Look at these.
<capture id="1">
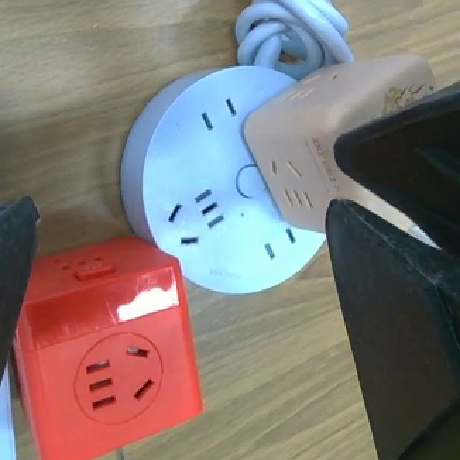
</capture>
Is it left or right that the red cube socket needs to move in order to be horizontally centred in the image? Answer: Right.
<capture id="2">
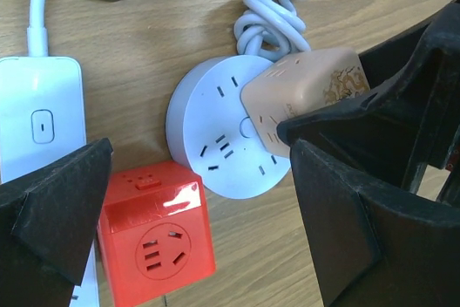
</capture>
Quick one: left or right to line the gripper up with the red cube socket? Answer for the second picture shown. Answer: Left.
